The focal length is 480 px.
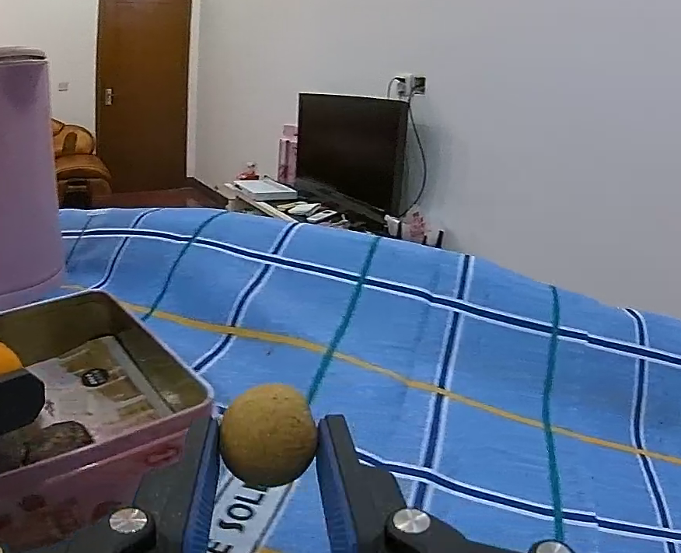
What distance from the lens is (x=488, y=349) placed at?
33.1 cm

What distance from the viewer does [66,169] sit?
9.777ft

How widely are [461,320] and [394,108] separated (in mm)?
1535

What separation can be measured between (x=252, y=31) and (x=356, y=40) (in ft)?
4.225

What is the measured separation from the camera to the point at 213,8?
3.571 meters

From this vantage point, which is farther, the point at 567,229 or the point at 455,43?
the point at 455,43

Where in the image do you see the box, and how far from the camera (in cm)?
(181, 370), 22.4 cm

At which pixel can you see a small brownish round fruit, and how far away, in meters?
(268,444), 0.108 meters

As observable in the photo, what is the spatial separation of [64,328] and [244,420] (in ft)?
0.753

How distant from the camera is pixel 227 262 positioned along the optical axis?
1.278ft

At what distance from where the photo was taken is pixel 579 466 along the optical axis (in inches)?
9.79

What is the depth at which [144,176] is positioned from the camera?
13.674 ft

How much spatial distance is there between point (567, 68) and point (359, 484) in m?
1.504

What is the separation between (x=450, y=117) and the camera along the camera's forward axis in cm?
167.8

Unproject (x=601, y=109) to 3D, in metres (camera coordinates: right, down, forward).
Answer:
(0.770, -0.483, 1.177)

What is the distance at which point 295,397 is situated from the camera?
118 mm

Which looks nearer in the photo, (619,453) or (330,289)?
(619,453)

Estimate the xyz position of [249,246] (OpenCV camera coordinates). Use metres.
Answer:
(-0.077, -0.026, 0.405)

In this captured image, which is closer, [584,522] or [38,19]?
[584,522]
